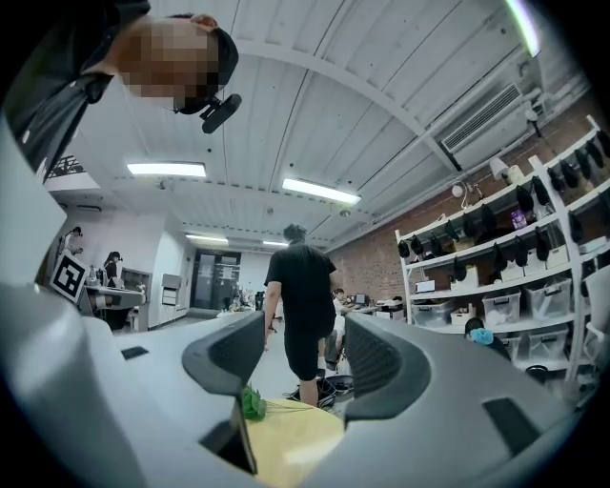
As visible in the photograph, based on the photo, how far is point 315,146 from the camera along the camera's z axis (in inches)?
64.36

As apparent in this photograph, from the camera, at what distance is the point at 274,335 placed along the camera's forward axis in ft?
10.42

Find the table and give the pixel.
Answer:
(296, 444)

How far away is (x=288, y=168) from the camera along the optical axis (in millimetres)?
1986

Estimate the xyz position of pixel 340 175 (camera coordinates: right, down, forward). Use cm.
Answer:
(61.5, -102.5, 212.6)

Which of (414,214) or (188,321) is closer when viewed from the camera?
(414,214)

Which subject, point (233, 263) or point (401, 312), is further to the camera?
point (233, 263)

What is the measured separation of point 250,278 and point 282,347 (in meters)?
2.79

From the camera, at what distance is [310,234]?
428.9 cm

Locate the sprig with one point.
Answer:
(252, 401)

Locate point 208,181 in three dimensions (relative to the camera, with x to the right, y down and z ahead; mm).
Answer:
(-1614, -1009, 2106)

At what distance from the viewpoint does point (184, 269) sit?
12.635 ft

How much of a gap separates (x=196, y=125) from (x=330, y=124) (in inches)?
61.44

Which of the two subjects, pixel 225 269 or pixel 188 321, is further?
pixel 225 269

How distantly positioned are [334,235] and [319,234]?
47.1cm

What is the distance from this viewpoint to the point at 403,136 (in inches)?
53.18

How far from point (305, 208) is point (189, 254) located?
14.394 feet

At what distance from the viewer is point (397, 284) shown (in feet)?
7.85

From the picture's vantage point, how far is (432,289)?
1489 millimetres
